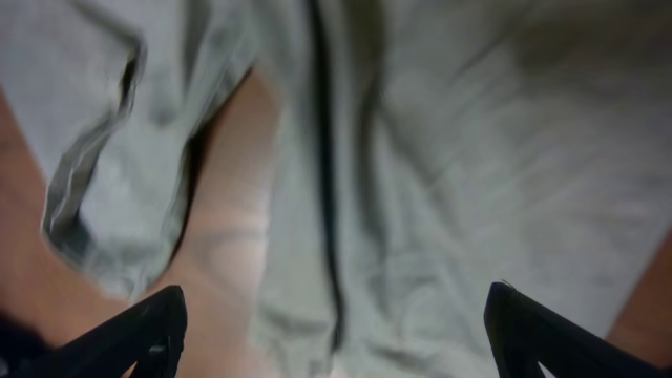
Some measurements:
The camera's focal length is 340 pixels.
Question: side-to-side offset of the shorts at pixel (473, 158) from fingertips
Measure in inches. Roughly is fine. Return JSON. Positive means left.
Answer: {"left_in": -3}

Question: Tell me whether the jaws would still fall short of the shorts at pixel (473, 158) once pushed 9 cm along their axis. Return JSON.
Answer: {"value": true}

